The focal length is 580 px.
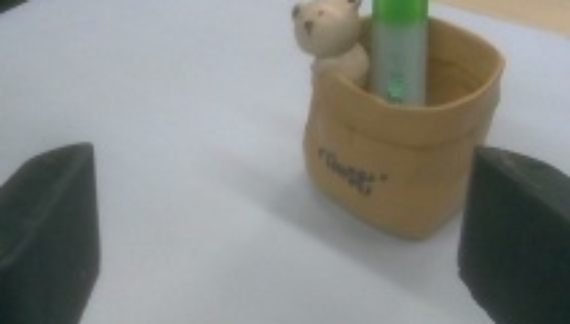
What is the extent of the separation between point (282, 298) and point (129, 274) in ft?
0.238

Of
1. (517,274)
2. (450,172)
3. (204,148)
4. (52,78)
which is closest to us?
(517,274)

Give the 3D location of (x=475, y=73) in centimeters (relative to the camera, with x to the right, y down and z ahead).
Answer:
(8.2, -3.9, 26.2)

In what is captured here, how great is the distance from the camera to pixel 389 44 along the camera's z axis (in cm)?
26.2

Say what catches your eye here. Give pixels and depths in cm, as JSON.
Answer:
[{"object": "green marker", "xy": [400, 9], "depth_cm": 26.0}]

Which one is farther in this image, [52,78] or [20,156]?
[52,78]

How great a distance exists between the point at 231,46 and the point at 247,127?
9.5 cm

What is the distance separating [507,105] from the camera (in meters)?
0.349

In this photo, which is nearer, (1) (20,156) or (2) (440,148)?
(2) (440,148)

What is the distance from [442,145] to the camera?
0.239 meters

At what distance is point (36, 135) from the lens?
13.88 inches

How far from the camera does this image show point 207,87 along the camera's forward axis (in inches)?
14.99

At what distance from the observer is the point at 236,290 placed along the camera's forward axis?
0.261m

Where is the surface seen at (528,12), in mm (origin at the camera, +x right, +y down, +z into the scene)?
(189, -118, 470)

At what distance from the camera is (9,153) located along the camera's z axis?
33.9 centimetres

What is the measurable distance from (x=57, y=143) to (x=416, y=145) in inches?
8.65

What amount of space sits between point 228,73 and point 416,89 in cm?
16.2

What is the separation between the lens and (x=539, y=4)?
0.480m
